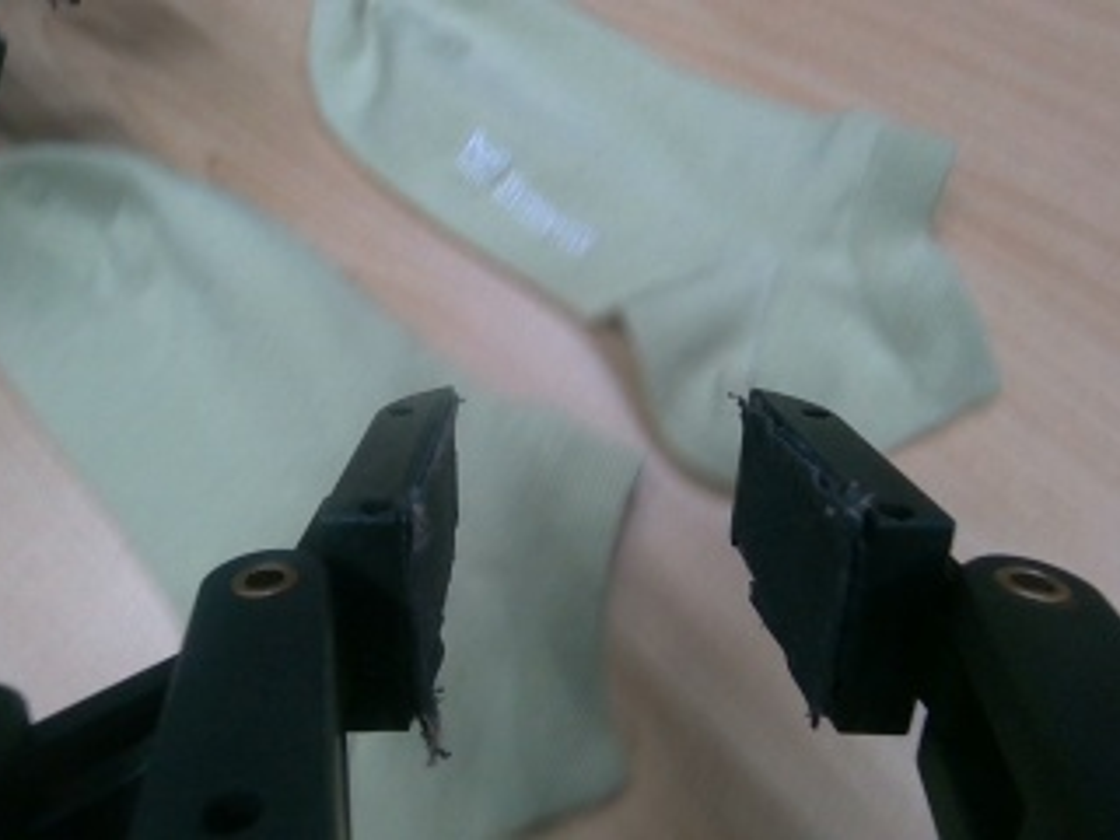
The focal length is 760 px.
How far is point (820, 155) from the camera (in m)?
0.19
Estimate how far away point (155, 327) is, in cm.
17.7
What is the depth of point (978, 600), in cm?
6.5
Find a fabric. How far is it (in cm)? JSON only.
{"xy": [712, 215], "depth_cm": 18.7}
